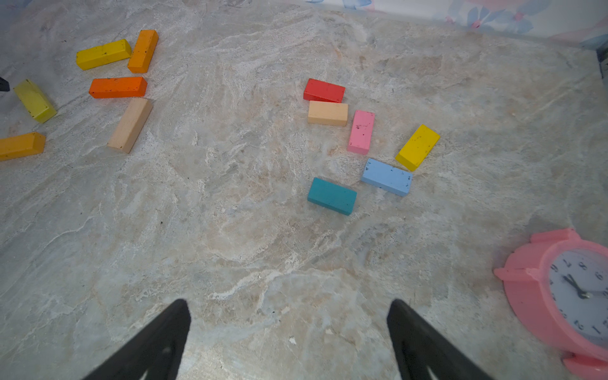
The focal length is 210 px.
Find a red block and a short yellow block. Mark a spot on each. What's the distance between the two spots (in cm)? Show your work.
Red block: at (321, 91), depth ≈ 34.0 cm
Short yellow block: at (414, 152), depth ≈ 29.7 cm
Offset across the image ≈ 15.8 cm
Depth offset = 34.0 - 29.7 = 4.3 cm
Total distance = √(offset across the image² + depth offset²) = √(15.8² + 4.3²) = 16.4 cm
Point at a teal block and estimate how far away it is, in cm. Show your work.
Position in the image: (330, 195)
Opposite edges: (310, 188), (353, 204)
Size in pixels = √((353 - 310)² + (204 - 188)²) = 46 px
Real size ≈ 6.1 cm
Distance from the camera = focal length × real size / size in pixels = 210 × 6.1 / 46 = 27.8 cm
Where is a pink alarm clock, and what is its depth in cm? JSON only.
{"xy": [533, 276], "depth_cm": 21.7}
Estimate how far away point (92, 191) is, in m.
0.31
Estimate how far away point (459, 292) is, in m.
0.25
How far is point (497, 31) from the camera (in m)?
0.39
